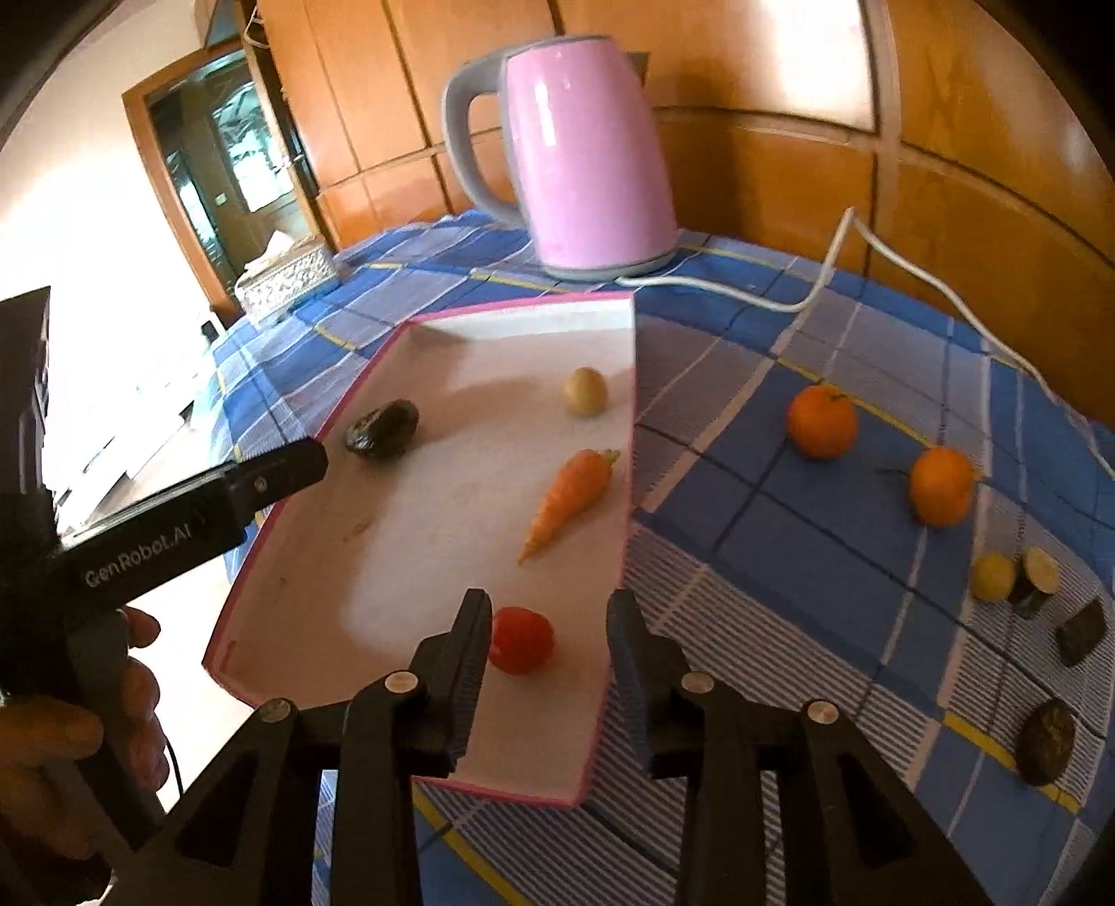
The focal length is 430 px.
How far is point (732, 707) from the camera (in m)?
0.064
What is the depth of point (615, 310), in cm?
28.3
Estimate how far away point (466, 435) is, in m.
0.251
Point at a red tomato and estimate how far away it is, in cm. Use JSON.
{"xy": [520, 640], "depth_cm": 14.4}
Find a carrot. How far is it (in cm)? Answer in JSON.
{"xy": [567, 502], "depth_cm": 18.8}
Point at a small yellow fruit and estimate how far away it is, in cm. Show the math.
Position in the image: (585, 392)
Edge pixels: (580, 367), (592, 416)
Apparent size = sqrt((592 - 580)^2 + (416 - 367)^2) = 50 px
Actual size ≈ 2.9 cm
Depth = focal length * actual size / apparent size = 430 * 2.9 / 50 = 24.9 cm
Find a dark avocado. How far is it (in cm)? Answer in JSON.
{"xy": [381, 429], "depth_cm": 23.2}
